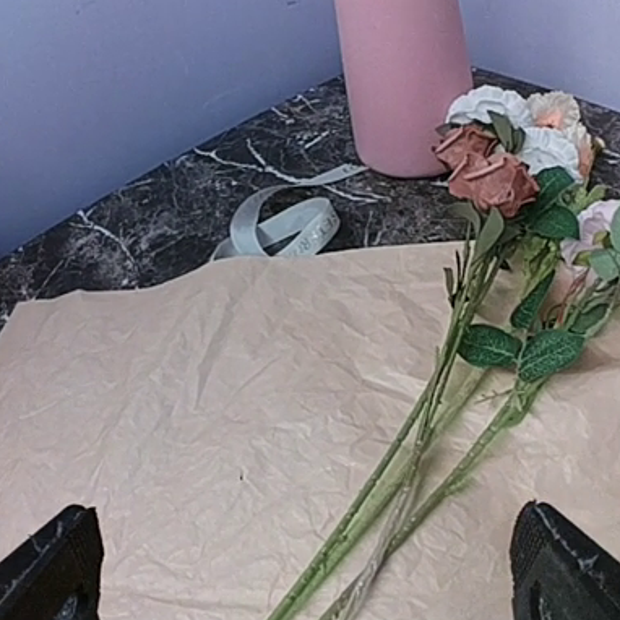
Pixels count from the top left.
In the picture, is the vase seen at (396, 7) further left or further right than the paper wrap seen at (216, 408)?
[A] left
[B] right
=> B
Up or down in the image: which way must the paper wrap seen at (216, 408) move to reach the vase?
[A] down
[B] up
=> B
